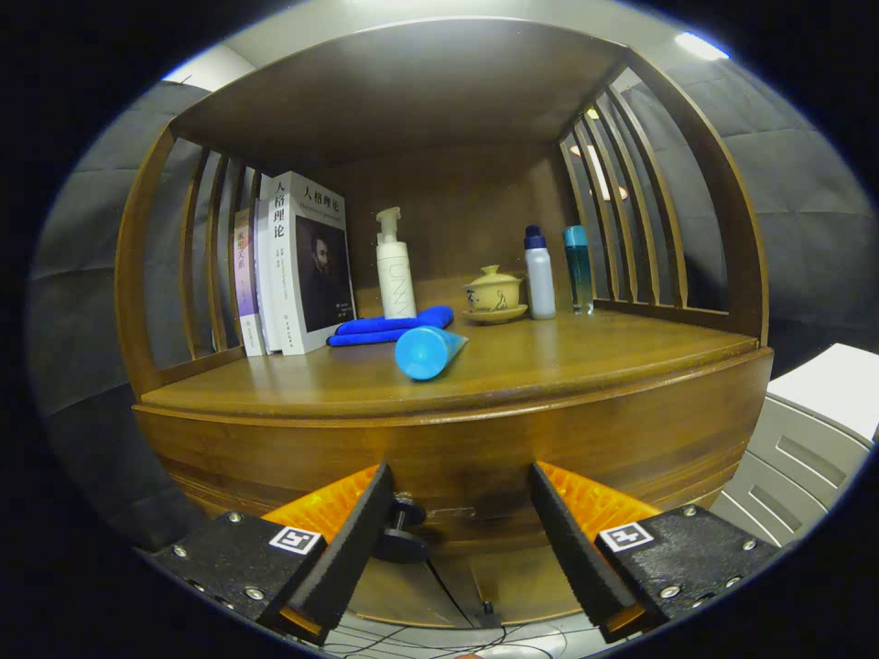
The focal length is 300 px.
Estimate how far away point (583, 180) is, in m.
0.379
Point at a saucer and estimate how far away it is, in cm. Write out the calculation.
Location: (483, 317)
Edge pixels: (466, 318), (525, 311)
Apparent size = sqrt((525 - 466)^2 + (318 - 311)^2) = 59 px
Real size: about 7.5 cm
Depth = focal length * real size / apparent size = 300 * 7.5 / 59 = 38.1 cm
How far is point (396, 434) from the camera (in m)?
0.137
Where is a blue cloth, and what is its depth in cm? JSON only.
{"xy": [365, 330], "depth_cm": 34.1}
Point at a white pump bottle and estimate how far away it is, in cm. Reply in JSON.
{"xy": [395, 275], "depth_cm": 37.5}
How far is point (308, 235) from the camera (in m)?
0.328
